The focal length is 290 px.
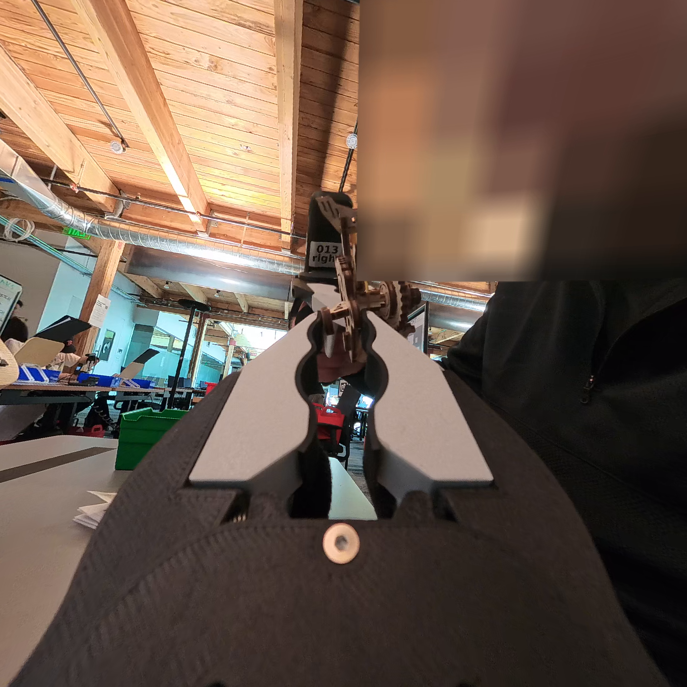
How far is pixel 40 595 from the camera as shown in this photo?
8.80 inches

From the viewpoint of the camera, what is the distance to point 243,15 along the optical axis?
204.8 cm

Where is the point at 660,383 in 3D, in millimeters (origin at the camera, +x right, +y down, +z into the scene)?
(223, 28, 202)

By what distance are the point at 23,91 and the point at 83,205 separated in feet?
5.698

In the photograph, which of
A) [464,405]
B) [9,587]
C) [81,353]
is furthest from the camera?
[81,353]

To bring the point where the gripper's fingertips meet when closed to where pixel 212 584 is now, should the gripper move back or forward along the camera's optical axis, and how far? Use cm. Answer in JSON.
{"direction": "back", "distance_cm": 10.7}

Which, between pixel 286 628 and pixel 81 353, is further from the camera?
pixel 81 353

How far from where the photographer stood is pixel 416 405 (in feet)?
0.266

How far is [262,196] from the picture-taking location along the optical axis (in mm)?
3927

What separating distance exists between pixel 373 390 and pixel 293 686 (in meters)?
0.079

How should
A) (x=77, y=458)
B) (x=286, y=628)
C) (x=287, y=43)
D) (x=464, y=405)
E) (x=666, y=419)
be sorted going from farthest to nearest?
1. (x=287, y=43)
2. (x=77, y=458)
3. (x=666, y=419)
4. (x=464, y=405)
5. (x=286, y=628)

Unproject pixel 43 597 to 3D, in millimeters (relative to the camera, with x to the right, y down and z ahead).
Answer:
(-232, 196, 223)

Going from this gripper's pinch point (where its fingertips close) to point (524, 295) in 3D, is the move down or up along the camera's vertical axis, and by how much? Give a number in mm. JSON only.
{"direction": "up", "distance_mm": 43}

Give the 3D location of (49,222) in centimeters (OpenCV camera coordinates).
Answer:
(-424.0, -175.4, 416.3)

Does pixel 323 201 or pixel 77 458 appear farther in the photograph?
pixel 77 458

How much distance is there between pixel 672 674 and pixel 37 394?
308.0 centimetres

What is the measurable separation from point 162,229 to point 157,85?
186.9 cm

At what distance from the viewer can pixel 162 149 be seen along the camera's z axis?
9.279ft

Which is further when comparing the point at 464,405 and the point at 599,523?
the point at 599,523

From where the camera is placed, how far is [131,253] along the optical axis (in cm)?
453.4

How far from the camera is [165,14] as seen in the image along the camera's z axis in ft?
6.860

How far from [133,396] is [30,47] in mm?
3239

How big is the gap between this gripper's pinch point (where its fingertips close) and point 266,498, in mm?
105

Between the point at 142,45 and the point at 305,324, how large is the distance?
355.3cm

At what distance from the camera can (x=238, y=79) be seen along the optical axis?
2478mm

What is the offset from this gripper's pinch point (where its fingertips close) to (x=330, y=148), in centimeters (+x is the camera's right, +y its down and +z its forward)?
(-13.7, -203.5, 287.7)

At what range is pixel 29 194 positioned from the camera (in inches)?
123.20
